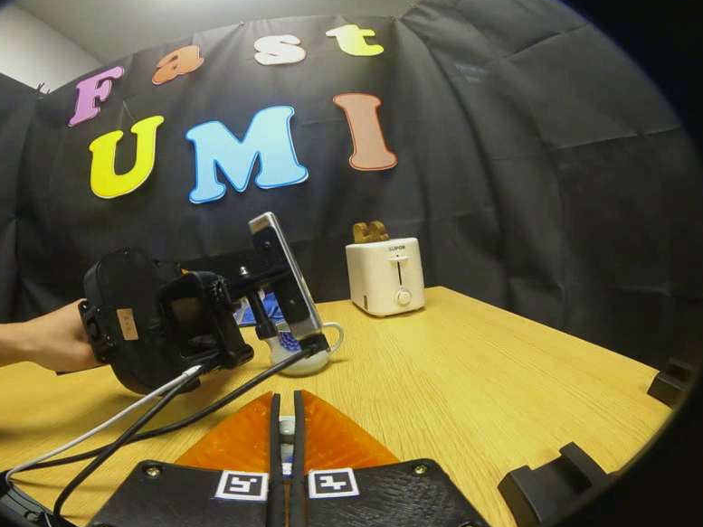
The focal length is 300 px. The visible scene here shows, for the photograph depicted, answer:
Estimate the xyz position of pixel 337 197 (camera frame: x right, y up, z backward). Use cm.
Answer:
(-3.5, 20.6, -78.2)

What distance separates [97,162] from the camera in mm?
634

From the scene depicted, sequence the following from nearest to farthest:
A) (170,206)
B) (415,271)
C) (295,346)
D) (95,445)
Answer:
(95,445), (295,346), (415,271), (170,206)

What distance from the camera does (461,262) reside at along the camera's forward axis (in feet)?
2.656

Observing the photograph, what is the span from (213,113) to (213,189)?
31.5cm

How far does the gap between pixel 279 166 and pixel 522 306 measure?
0.789m

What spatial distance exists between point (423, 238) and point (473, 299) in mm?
280

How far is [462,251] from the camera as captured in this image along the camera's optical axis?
2.652ft

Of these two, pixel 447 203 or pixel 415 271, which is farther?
pixel 447 203

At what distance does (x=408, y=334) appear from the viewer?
45.2 centimetres

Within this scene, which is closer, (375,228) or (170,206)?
(375,228)

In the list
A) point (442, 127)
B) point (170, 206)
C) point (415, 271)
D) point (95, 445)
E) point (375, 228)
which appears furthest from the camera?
point (442, 127)

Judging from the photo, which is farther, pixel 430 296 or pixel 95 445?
pixel 430 296

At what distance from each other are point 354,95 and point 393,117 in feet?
0.499

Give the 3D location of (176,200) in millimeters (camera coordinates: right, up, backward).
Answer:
(-492, 214, -703)

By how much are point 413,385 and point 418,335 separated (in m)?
0.163

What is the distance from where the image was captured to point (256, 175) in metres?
0.742

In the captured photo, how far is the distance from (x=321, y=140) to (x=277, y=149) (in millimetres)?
134

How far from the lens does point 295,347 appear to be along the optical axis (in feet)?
1.102

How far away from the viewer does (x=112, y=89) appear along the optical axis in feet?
2.152

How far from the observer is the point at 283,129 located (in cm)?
76.0

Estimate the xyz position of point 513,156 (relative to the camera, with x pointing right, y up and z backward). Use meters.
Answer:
(0.474, 0.328, -0.670)

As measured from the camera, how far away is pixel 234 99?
0.744 m
